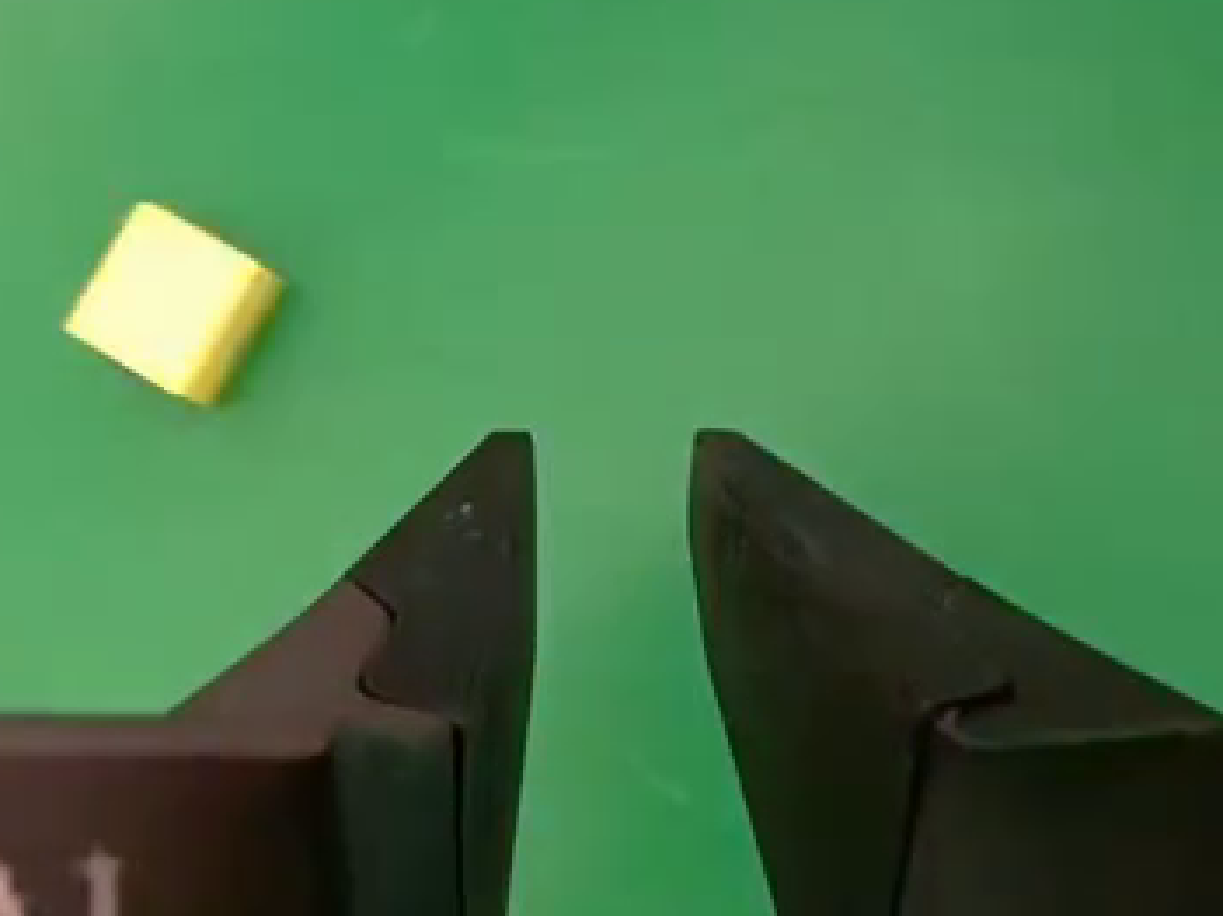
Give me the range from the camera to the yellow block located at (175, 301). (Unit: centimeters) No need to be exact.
about 21 centimeters

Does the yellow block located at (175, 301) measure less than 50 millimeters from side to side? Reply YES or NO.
YES

